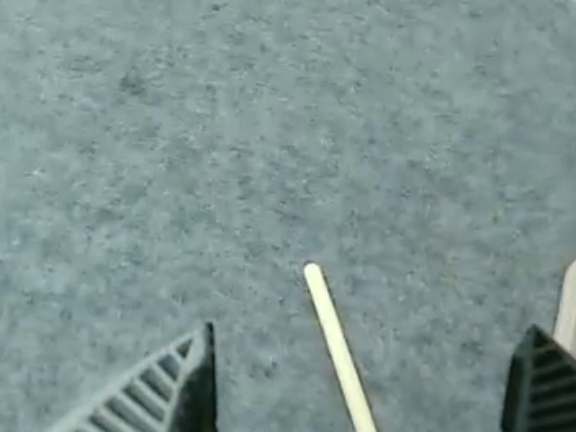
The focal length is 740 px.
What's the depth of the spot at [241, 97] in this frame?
29.5 cm.
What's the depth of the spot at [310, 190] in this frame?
27.1 cm.
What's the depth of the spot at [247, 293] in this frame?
23.8 cm.
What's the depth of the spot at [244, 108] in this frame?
29.1 cm.
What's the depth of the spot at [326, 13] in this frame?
34.0 cm.
